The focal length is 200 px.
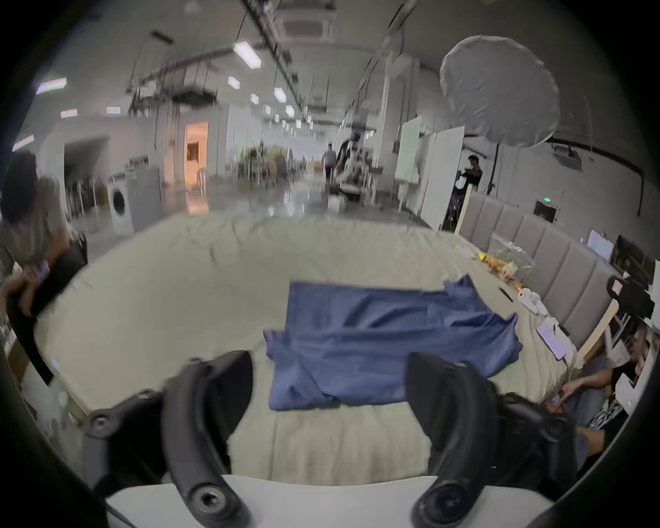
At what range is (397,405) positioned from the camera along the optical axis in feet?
0.814

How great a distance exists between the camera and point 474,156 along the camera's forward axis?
304.7cm

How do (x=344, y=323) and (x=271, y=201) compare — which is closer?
(x=344, y=323)

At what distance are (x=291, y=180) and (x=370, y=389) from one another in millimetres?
6988

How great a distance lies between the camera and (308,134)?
20.709ft

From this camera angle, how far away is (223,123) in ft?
16.178

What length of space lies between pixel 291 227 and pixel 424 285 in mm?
616

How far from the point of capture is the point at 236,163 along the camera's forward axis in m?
5.730

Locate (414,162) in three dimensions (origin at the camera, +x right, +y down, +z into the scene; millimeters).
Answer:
(1733, -2101, 3441)

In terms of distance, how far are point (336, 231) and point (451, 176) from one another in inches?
100.66

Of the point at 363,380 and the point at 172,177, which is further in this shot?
the point at 172,177

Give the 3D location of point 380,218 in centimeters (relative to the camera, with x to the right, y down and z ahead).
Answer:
(84.1, -78.3, 317.1)

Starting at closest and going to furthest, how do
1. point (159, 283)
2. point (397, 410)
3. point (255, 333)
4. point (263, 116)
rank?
point (397, 410), point (255, 333), point (159, 283), point (263, 116)

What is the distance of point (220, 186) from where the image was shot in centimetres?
494.0

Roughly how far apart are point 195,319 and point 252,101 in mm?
8063

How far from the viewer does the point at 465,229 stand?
3.715ft

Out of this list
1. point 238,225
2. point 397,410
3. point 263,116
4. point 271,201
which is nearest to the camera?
point 397,410

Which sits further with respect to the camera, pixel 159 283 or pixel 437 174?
pixel 437 174

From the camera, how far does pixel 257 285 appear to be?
0.477m

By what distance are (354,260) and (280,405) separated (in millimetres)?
516

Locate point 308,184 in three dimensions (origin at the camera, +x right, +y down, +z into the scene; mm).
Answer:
(-674, -2475, 5702)

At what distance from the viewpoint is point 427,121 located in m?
4.674

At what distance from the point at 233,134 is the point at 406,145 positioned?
5.640 meters
